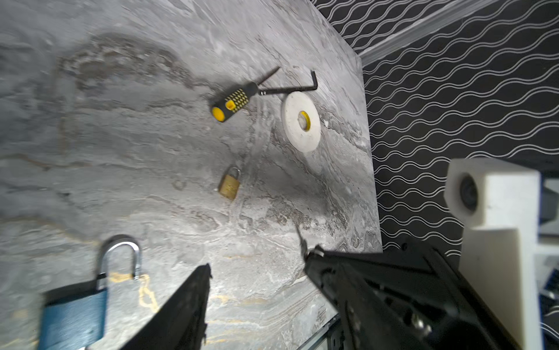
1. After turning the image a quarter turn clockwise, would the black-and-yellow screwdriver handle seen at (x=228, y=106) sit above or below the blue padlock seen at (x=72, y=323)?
below
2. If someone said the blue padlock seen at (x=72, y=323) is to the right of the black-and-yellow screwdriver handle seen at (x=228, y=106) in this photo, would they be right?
no
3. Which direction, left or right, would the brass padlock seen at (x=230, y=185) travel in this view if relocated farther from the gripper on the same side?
left
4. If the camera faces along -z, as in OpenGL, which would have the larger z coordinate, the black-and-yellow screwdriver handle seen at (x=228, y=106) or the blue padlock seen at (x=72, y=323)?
the blue padlock
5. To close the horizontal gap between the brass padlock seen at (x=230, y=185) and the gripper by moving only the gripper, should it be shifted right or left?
left
